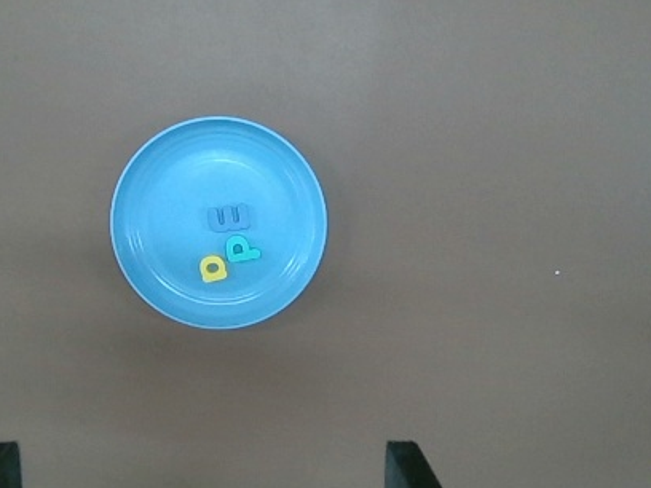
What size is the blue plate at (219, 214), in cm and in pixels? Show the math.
Physical size ≈ 19.8 cm
Edge pixels: (110, 222), (326, 222)
Size in pixels = 326 − 110 = 216 px
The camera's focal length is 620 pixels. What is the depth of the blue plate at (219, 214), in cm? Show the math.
Depth = focal length × physical size / size in pixels = 620 × 19.8 / 216 = 56.8 cm
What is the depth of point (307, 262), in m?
0.578
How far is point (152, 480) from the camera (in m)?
0.633
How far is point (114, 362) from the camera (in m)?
0.613
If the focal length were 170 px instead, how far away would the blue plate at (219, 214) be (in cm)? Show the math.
Depth = focal length × physical size / size in pixels = 170 × 19.8 / 216 = 15.6 cm
